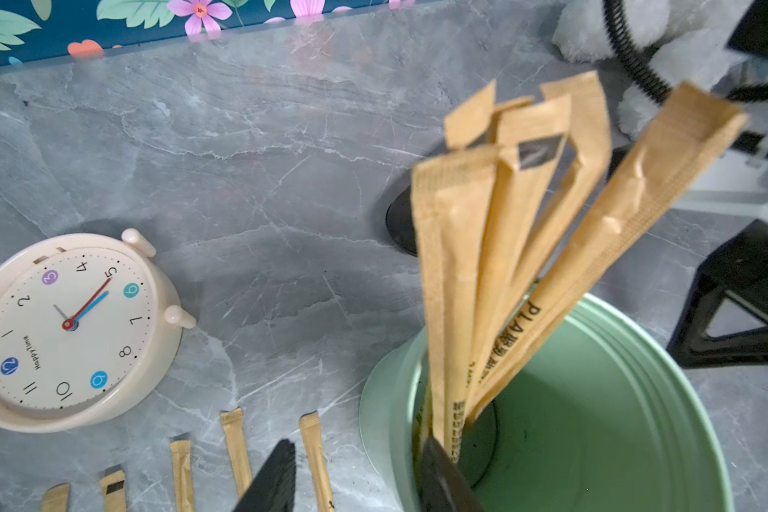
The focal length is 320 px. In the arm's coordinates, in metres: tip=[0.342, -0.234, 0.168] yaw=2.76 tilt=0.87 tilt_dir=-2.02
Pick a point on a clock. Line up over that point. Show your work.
Clock: pixel (72, 323)
Spot straight below the gripper: (345, 432)
Gap right in the picture ≈ -0.186 m
Gap up in the picture ≈ 0.064 m
Picture right, in the arm's axes = (cos(yaw), sin(yaw)) = (cos(2.76), sin(2.76)) = (-0.928, 0.372)
Picture up, in the arm's axes = (-sin(yaw), cos(yaw)) = (-0.372, -0.928)
Move = gap right × picture right + gap up × picture up = -0.186 × (-0.928, 0.372) + 0.064 × (-0.372, -0.928) = (0.149, -0.129) m
New position = tip + move = (0.342, -0.234) + (0.149, -0.129) = (0.491, -0.363) m
Length of the move = √(0.149² + (-0.129)²) = 0.197 m
Lined up to begin with (within 0.02 m)? 0.197 ≥ 0.02, so no
